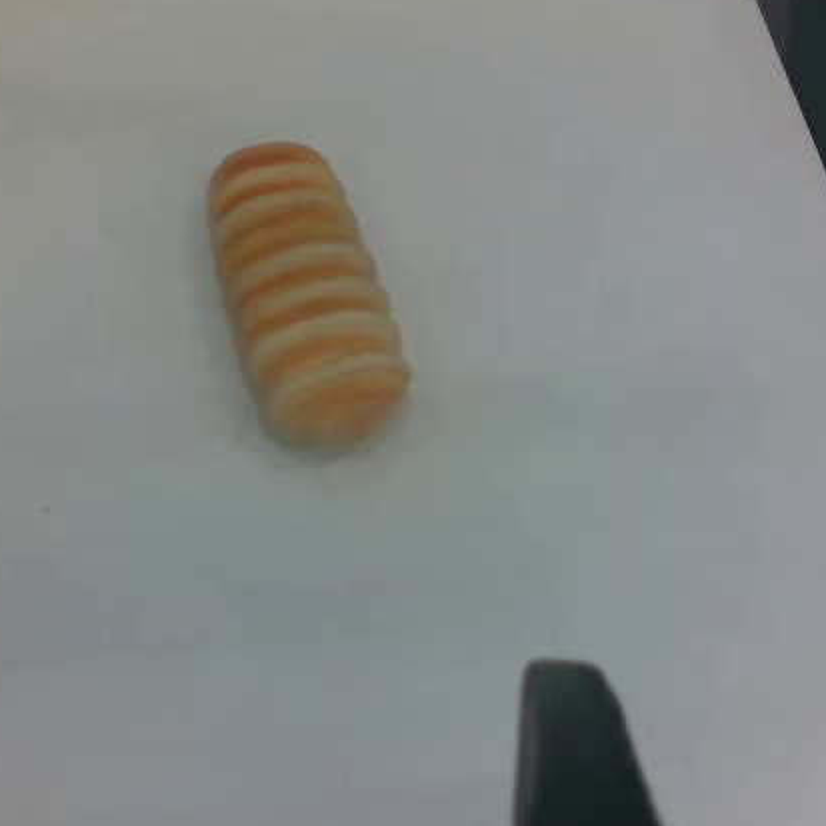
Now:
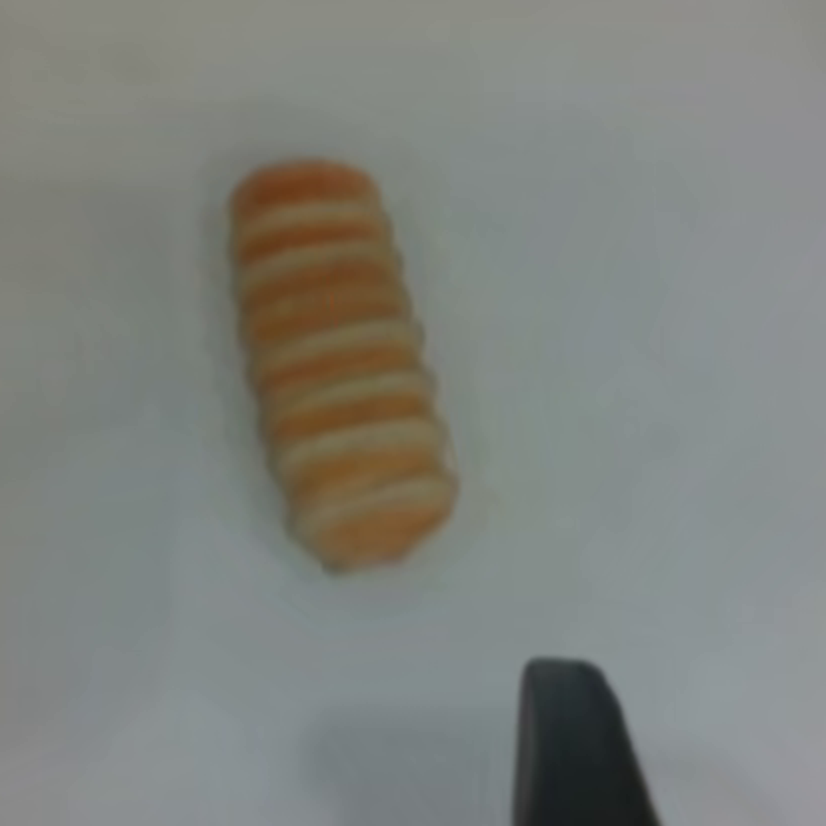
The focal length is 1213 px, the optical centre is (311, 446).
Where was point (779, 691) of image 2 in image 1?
[723, 552]
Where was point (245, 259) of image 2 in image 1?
[219, 216]
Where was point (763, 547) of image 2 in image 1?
[695, 437]
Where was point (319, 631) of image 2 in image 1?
[293, 512]
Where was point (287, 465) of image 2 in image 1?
[255, 360]
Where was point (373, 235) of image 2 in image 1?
[327, 189]
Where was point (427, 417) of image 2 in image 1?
[379, 313]
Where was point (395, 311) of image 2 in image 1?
[347, 239]
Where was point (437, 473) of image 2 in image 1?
[390, 355]
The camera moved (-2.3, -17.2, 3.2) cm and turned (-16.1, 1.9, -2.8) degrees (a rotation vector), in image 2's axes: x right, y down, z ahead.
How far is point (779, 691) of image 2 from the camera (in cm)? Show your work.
Same point in image 1: (723, 552)
Lens distortion: small
Corrected for the turn = (723, 552) rotated by (16.1, -1.9, 2.8) degrees = (686, 228)
Parallax in y = 228 - 691 = -463 px
Pixels from centre = 228 - 446 = -218 px
Depth = (focal length * move down - pixels from centre * move ahead) / parallax = (1213 * (-17.2) - (-218) * 3.2) / (-463) = (-20863.6 - (-697.6)) / (-463) = -20166 / (-463) = 43.6 cm
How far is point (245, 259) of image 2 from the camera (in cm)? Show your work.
Same point in image 1: (219, 216)
Lens distortion: small
Corrected for the turn = (219, 216) rotated by (16.1, -1.9, 2.8) degrees = (188, -175)
Parallax in y = -175 - 259 = -434 px
Pixels from centre = -175 - 446 = -621 px
Depth = (focal length * move down - pixels from centre * move ahead) / parallax = (1213 * (-17.2) - (-621) * 3.2) / (-434) = (-20863.6 - (-1987.2)) / (-434) = -18876.4 / (-434) = 43.5 cm
